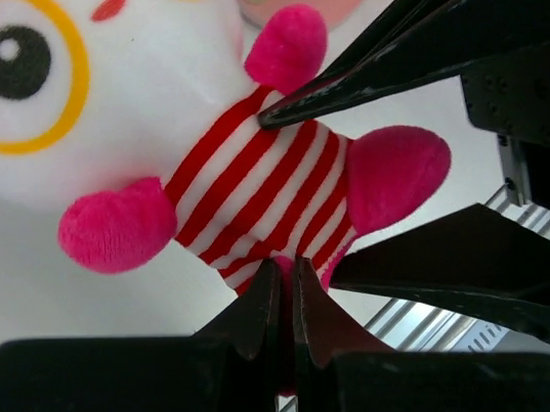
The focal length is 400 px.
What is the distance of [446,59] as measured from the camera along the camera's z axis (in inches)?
3.95

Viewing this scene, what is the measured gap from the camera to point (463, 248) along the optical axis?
15.0 cm

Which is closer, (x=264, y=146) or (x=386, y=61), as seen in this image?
(x=386, y=61)

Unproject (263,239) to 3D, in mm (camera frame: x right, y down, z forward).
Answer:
(-4, 12, 138)

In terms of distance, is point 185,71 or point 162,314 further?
point 162,314

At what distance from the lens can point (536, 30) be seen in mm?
86

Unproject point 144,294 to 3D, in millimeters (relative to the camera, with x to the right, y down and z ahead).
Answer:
(-135, 93, 416)

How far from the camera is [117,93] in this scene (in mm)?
121

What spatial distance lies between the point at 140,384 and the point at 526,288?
129 millimetres

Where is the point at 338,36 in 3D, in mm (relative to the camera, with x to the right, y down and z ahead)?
(76, -202, 478)

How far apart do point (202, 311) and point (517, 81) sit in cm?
36.8

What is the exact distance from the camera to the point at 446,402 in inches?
1.16

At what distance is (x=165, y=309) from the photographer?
0.418 metres

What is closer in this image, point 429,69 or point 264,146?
point 429,69

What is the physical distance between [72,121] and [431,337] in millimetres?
454

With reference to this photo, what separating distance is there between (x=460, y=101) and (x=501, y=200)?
0.136m

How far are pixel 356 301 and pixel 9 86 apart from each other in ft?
1.318

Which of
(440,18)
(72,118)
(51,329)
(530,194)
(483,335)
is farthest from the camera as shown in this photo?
(483,335)

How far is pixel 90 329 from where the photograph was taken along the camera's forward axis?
1.328ft

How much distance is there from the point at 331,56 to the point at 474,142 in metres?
0.209

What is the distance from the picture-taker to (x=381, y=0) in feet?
1.619

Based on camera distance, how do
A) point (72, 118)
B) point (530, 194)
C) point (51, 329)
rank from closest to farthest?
1. point (72, 118)
2. point (530, 194)
3. point (51, 329)

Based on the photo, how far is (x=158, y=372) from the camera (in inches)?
1.26
